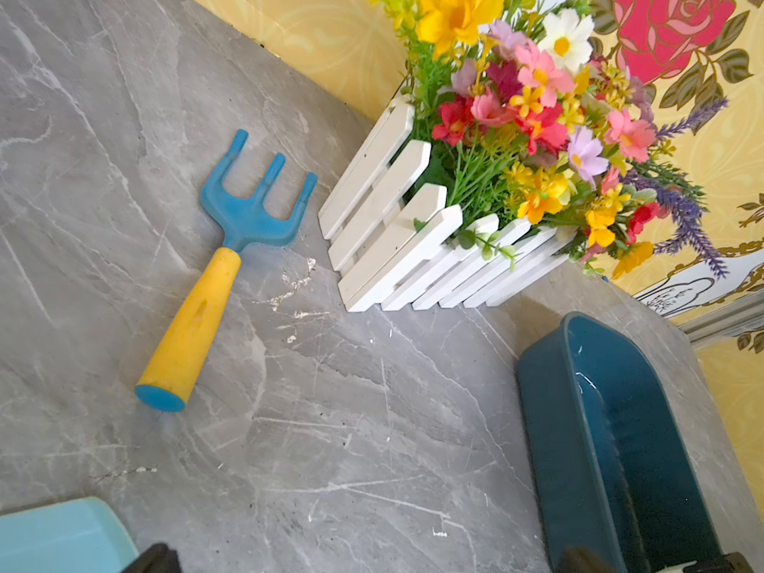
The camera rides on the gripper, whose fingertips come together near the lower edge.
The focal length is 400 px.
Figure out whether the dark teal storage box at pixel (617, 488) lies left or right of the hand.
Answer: Right.
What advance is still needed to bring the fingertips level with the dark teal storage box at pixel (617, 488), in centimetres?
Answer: 23.9 centimetres.
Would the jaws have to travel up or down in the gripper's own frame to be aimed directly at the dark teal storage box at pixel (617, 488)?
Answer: Down.
